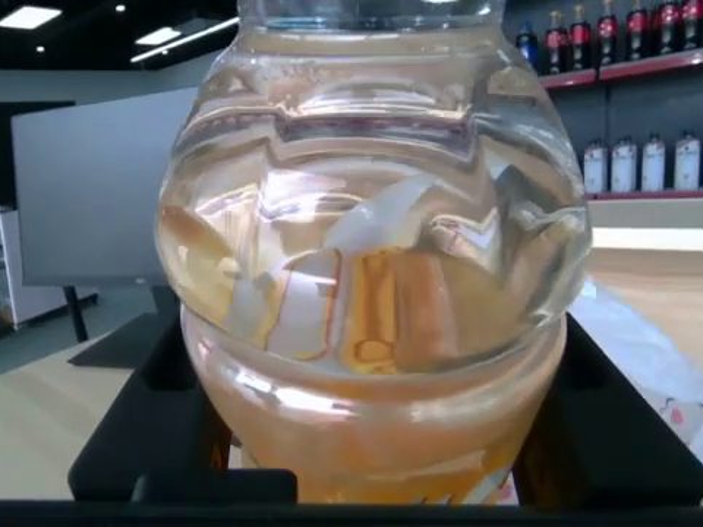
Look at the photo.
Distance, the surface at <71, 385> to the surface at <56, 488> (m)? About 0.256 meters.
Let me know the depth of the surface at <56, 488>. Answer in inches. Roughly 17.8 inches from the viewpoint.
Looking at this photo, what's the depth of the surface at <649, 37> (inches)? Somewhere near 65.7 inches.
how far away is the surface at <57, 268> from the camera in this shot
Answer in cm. 84.2 centimeters or so.
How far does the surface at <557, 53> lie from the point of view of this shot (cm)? 180.4 centimeters or so.
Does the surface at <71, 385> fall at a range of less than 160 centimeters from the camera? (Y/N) Y
